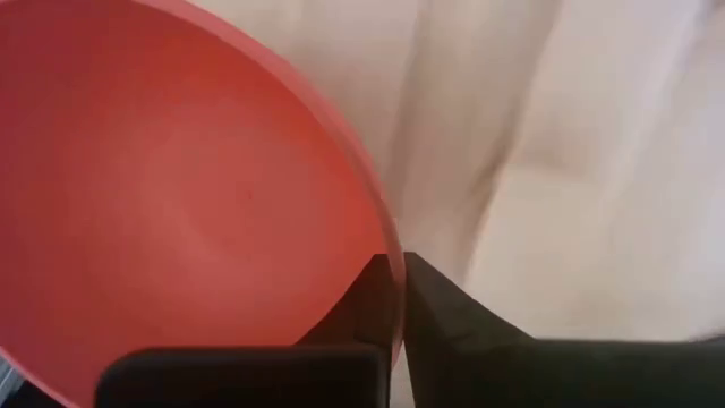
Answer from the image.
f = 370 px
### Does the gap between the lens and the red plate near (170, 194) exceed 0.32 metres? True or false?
false

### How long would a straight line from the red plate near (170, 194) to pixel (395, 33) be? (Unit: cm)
My estimate is 10.5 centimetres.

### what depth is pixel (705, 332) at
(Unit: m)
Close to 0.155 metres.

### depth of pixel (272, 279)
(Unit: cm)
14.0 centimetres, roughly.

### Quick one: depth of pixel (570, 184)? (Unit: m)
Close to 0.147 metres.

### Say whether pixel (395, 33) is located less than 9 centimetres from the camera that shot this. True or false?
false

